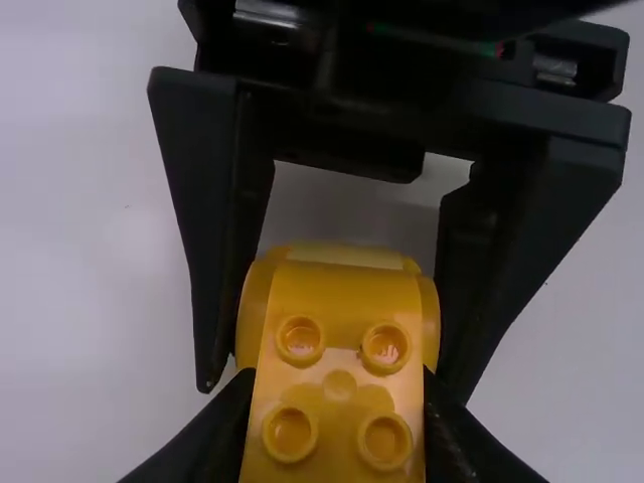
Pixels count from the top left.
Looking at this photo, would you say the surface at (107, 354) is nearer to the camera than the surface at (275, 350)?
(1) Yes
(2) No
2
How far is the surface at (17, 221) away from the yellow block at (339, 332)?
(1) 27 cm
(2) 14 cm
2
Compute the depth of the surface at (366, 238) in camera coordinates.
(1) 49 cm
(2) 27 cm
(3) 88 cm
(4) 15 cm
4
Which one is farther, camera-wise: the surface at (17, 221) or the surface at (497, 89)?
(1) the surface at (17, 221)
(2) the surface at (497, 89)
1
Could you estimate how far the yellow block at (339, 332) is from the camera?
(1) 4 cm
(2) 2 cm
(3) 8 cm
3
